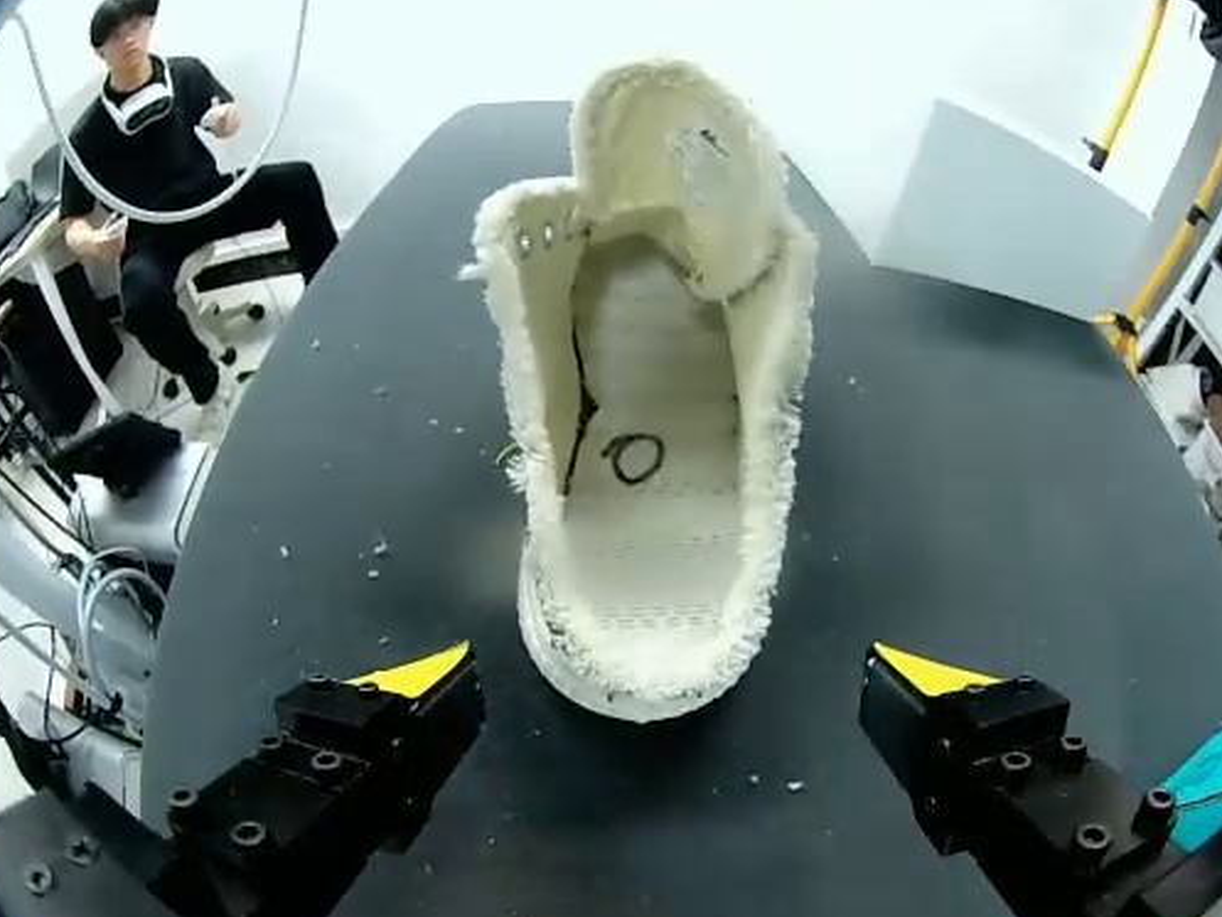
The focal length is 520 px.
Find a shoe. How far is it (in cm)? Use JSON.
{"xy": [615, 433], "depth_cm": 19.9}
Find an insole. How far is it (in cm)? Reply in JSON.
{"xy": [655, 542], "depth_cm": 17.3}
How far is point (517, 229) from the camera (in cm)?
13.4
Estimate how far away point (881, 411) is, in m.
0.245
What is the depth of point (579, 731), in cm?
14.3
